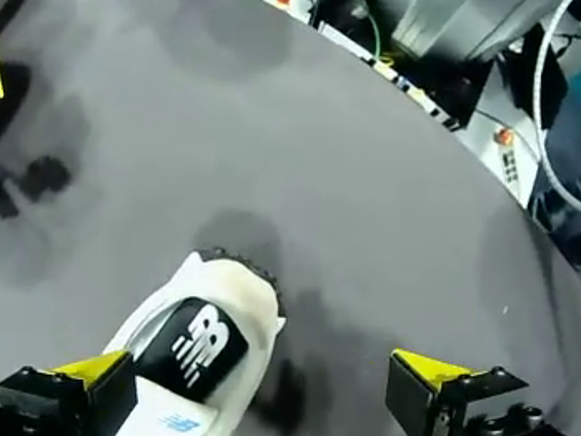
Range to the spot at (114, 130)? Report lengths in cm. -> Maybe 29.2cm.
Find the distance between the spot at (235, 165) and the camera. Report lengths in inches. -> Somewhere near 12.1in.
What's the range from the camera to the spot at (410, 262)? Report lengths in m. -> About 0.319m.
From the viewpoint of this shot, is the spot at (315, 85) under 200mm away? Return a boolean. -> False
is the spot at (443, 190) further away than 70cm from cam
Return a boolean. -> False
